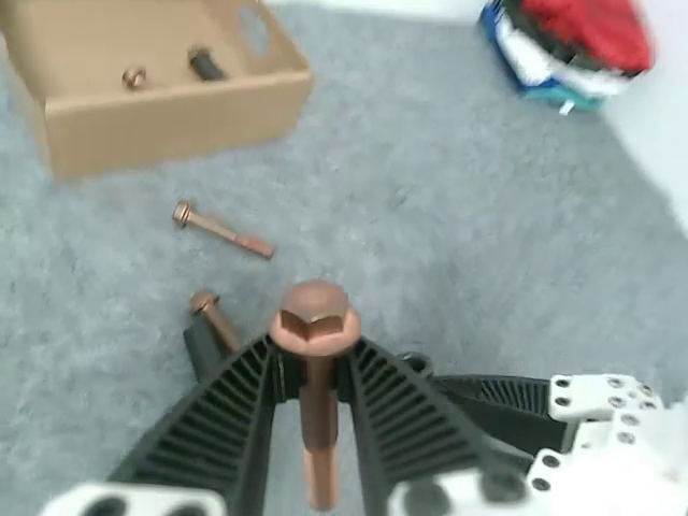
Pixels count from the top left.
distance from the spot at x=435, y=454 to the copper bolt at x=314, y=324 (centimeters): 4
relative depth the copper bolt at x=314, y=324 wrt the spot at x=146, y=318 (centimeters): -19
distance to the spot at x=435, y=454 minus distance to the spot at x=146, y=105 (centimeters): -22
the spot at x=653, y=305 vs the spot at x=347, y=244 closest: spot at x=347, y=244
